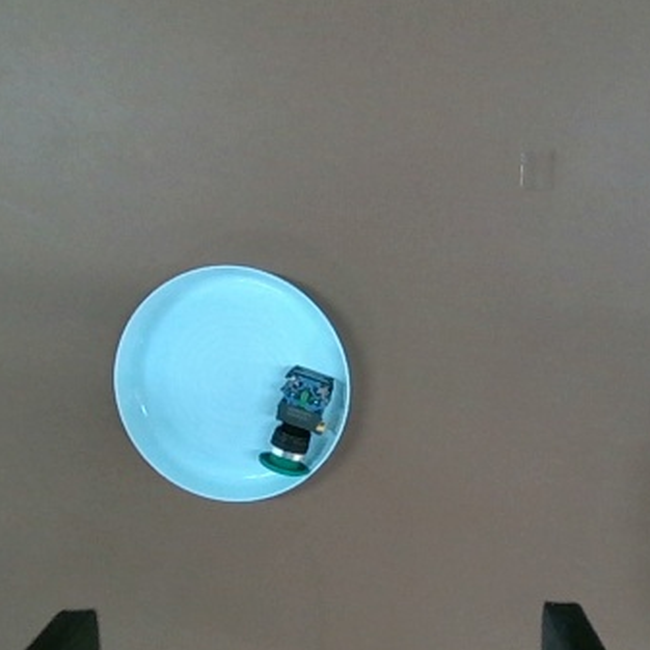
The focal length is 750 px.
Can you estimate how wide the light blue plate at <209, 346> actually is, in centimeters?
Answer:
18.5 cm
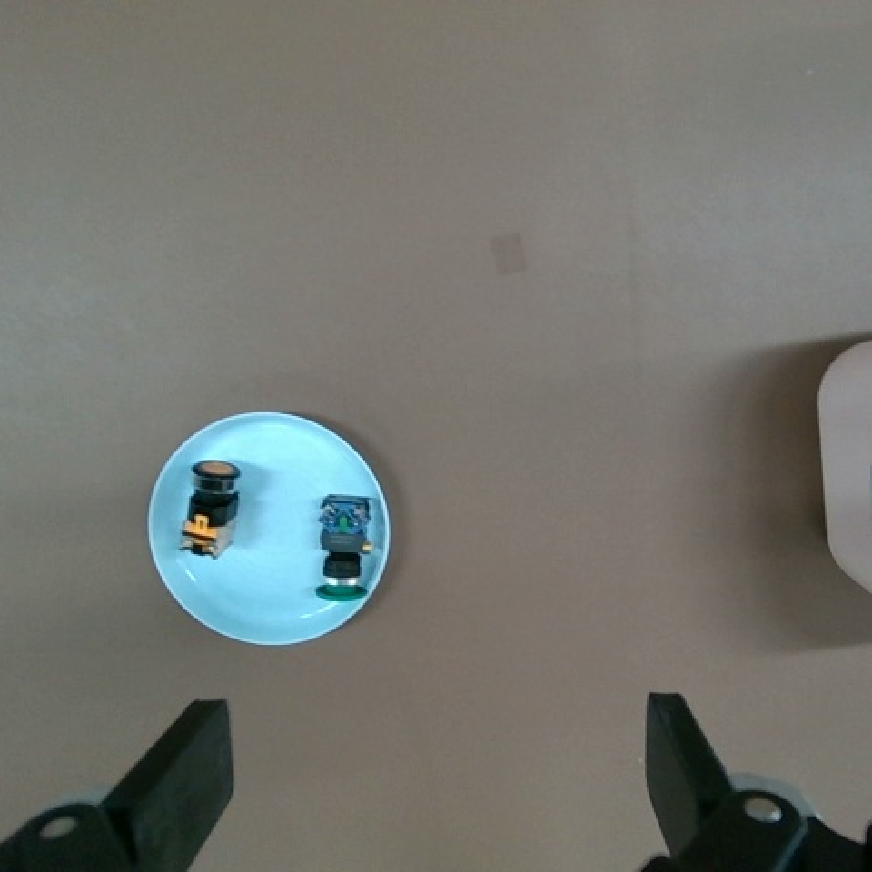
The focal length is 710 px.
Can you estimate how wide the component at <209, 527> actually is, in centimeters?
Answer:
3.4 cm
